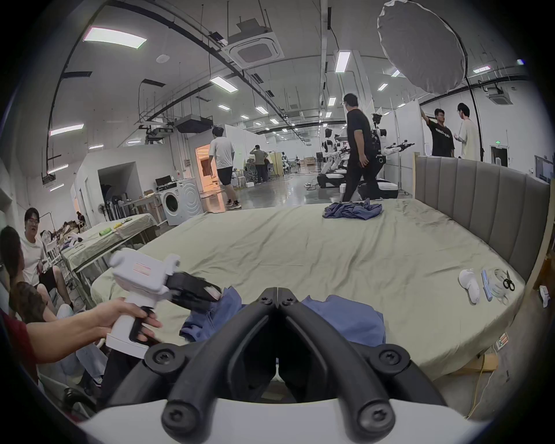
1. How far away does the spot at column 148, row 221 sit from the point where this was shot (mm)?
1540 mm
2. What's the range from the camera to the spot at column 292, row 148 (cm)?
725.1 cm
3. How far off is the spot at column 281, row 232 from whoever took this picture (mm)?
831 mm
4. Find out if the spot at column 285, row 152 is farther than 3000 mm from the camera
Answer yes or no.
yes
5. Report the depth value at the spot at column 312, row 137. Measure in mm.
7006 mm
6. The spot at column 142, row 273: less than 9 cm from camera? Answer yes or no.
no
